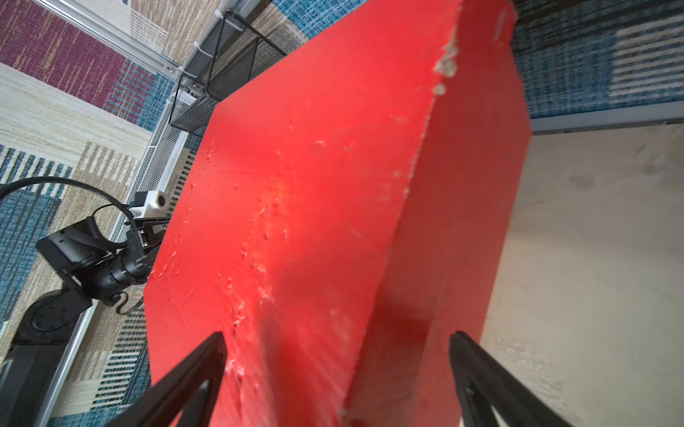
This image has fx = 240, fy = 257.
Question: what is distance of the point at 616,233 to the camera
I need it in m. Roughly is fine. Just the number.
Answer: 0.28

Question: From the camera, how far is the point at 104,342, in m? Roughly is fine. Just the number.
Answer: 0.62

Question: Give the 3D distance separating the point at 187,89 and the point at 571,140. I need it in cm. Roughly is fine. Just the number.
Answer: 77

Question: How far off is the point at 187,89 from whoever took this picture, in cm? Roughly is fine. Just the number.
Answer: 59

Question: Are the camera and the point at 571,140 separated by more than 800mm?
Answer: No.

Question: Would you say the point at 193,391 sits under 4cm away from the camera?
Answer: No.

